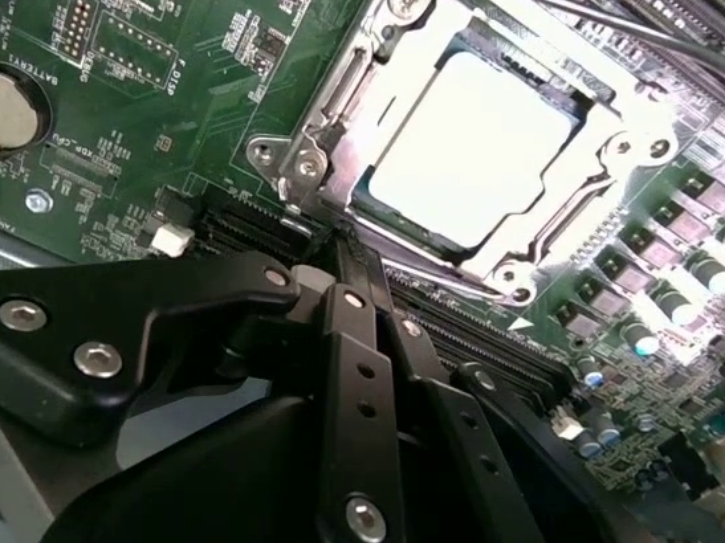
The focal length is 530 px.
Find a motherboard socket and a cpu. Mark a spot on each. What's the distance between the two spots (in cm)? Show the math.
Motherboard socket: at (325, 111), depth: about 13.7 cm
Cpu: at (471, 142), depth: about 13.8 cm
Offset across the image: about 3.9 cm
Depth offset = 13.8 - 13.7 = 0.1 cm
Distance = sqrt(offset across the image^2 + depth offset^2) = sqrt(3.9^2 + 0.1^2) = 3.9 cm
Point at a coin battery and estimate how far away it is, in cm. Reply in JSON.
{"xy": [3, 105], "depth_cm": 13.8}
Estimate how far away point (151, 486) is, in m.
0.065
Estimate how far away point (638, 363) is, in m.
0.189
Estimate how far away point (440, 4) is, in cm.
12.1
